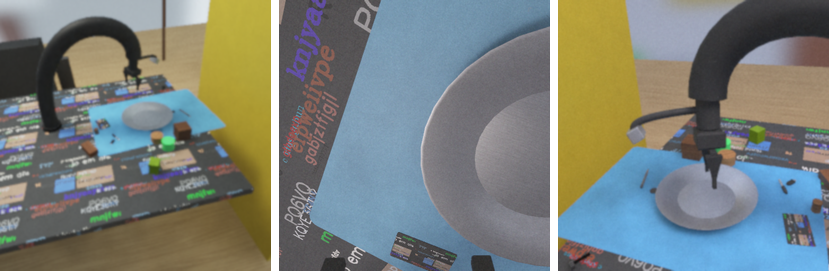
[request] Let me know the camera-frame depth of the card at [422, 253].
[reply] Approx. 33.4 centimetres.
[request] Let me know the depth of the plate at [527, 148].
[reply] Approx. 22.5 centimetres.
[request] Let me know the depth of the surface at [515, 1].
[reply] Approx. 18.0 centimetres.
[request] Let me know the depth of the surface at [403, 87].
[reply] Approx. 23.4 centimetres.
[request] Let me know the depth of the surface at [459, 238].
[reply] Approx. 30.5 centimetres.
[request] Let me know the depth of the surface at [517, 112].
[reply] Approx. 21.2 centimetres.
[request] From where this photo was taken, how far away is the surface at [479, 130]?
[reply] Approx. 22.8 centimetres.
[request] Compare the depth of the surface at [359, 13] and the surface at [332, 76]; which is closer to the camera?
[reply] The surface at [359, 13].
